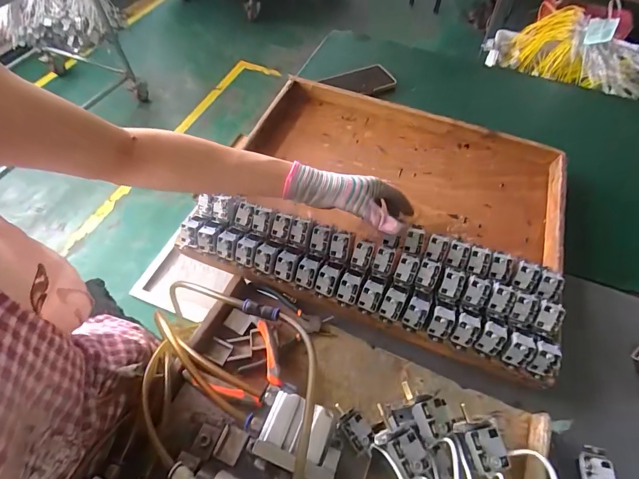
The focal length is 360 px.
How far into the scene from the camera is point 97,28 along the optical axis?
5.458ft

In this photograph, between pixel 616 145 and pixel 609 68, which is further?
pixel 609 68

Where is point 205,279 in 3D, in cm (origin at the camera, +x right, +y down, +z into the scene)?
(-43.0, 15.3, 137.6)

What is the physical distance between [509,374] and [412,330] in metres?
0.122

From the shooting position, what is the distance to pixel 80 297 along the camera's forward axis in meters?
0.335

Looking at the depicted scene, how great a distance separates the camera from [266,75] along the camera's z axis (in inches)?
87.08

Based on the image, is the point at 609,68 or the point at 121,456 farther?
the point at 609,68

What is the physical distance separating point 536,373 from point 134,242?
1.482 meters

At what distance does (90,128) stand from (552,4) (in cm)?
264.0

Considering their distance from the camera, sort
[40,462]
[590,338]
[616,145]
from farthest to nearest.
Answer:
[616,145], [590,338], [40,462]

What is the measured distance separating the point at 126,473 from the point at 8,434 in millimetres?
155

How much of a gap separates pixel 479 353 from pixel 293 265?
0.240m

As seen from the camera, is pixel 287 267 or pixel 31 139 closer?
pixel 31 139

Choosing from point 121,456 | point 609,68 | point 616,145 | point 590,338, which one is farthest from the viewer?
point 609,68

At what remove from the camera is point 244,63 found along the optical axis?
7.259ft

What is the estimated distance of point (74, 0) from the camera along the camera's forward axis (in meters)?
1.665

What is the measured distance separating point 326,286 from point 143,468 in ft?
0.843

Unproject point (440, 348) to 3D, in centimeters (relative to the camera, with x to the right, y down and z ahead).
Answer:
(14.5, 13.1, 43.7)

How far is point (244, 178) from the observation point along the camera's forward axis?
427 mm

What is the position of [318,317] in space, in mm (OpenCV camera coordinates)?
(-1, 102, 471)

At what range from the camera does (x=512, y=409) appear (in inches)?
15.89

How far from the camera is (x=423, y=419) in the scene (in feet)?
0.992

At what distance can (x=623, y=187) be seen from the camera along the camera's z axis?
795mm
